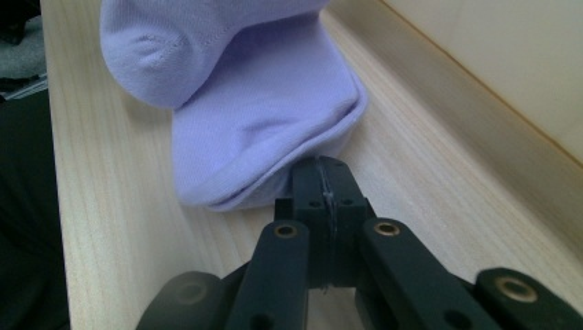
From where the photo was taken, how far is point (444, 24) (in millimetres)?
128

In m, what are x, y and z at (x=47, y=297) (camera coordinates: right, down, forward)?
(-0.177, 0.097, 0.216)

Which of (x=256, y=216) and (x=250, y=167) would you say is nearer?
(x=250, y=167)

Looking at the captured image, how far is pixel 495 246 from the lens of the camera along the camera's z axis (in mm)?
98

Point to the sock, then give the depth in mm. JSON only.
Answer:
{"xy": [253, 103], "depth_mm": 106}

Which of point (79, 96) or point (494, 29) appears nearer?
point (494, 29)

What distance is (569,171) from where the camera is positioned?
106 mm

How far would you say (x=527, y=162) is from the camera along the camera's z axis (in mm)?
110

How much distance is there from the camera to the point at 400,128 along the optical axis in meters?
0.124

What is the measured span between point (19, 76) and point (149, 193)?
138.2 centimetres

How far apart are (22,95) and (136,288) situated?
1291 millimetres

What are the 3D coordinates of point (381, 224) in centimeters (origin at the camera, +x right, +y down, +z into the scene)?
(1.9, 1.2, 6.1)

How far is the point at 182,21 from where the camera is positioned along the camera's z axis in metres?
0.096

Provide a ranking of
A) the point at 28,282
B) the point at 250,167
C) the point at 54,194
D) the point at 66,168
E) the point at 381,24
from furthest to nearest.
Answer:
1. the point at 54,194
2. the point at 28,282
3. the point at 381,24
4. the point at 66,168
5. the point at 250,167

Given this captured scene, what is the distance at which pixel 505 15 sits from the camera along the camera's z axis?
0.334 feet

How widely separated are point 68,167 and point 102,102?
38 mm

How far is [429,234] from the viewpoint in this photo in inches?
4.05

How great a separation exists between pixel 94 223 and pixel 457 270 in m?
0.136
